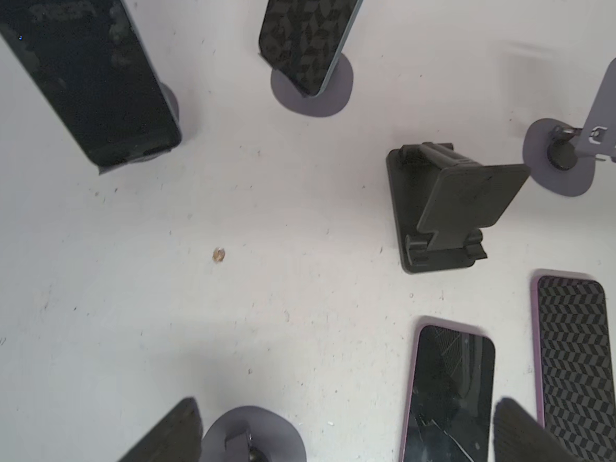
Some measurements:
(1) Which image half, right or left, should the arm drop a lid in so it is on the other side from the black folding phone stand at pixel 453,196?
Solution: left
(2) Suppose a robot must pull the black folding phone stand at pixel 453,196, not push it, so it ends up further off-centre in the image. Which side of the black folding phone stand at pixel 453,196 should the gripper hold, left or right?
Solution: right
